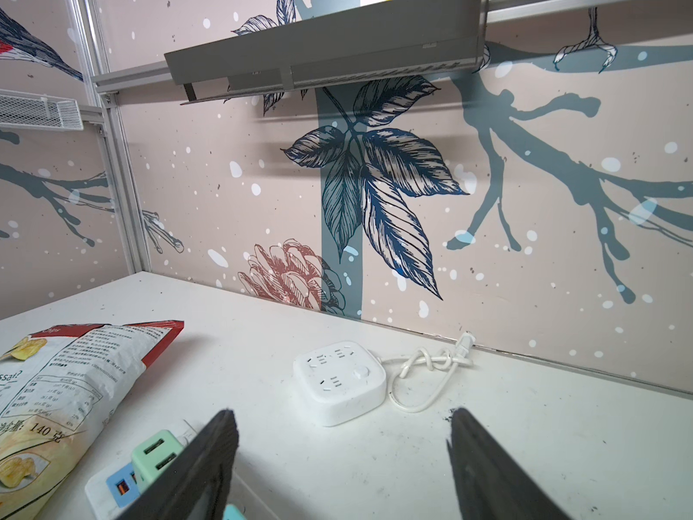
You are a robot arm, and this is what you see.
Question: Would moving the gripper 4 inches in its pointing direction leave it still before the white square socket at (338, 382)?
Answer: yes

